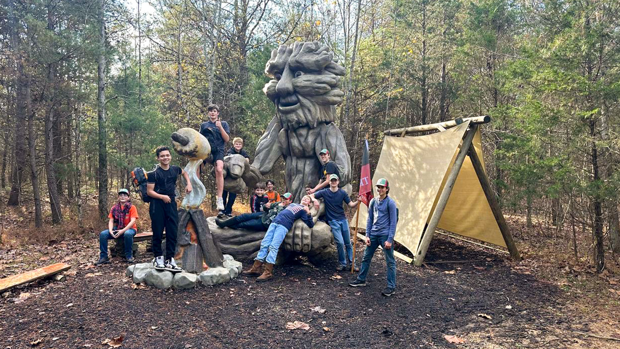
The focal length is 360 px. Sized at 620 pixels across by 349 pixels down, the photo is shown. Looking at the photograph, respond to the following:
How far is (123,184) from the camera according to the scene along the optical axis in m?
11.7

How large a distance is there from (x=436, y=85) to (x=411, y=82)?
72cm

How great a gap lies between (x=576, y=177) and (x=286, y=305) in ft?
14.0

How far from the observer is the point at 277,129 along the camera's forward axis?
197 inches

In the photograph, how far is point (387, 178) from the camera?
21.9ft

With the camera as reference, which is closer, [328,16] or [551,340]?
[551,340]

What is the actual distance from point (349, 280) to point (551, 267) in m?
3.16

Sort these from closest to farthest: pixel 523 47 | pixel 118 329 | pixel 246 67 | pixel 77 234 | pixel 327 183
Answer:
1. pixel 118 329
2. pixel 327 183
3. pixel 523 47
4. pixel 77 234
5. pixel 246 67

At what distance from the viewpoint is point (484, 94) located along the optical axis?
30.3 feet

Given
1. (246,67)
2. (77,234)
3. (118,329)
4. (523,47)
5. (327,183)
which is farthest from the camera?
(246,67)

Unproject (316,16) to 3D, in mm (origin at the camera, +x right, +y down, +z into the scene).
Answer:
(220, -5246, 11914)

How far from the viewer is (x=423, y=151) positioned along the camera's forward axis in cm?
587

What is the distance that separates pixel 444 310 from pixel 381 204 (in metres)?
1.23

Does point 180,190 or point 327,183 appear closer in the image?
point 327,183

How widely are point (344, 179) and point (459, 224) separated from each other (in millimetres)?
3176

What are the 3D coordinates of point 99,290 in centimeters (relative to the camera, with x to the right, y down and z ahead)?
(-221, 121, 377)

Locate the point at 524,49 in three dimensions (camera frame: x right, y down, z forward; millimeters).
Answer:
(3246, -1885, 5422)

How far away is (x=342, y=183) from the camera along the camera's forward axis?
471 centimetres

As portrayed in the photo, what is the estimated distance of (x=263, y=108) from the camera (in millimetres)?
9180

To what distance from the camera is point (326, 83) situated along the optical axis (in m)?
4.53

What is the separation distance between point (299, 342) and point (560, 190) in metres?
4.30

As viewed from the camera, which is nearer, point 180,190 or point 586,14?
point 586,14

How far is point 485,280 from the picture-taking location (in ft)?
15.4
